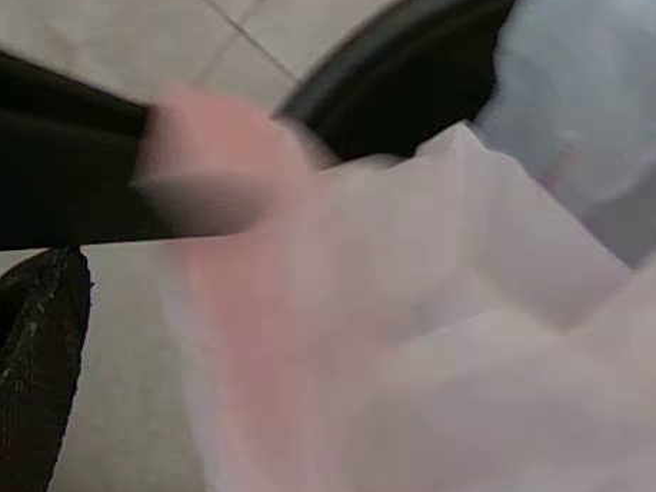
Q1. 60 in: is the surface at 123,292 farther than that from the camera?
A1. No.

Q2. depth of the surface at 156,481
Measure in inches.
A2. I'd estimate 23.8 in.

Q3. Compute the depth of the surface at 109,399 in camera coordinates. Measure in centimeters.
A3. Estimated at 60.6 cm.

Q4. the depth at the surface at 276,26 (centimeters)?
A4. It's roughly 53.7 cm from the lens.

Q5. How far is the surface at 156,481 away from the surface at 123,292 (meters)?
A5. ~0.127 m

